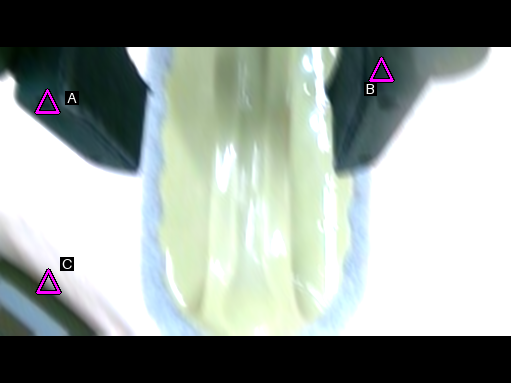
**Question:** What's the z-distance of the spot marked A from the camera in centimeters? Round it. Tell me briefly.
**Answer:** Seen from the camera, the spot marked A lies at a depth of 7 cm.

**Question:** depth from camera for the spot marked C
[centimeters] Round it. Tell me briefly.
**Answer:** In this image, the depth of the spot marked C is roughly 17 cm.

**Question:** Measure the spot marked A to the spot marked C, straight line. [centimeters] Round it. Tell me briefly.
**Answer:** Going straight from the spot marked A to the spot marked C covers 12 cm.

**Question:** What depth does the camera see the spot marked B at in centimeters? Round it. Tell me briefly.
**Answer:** The distance from the camera to the spot marked B is 7 cm.

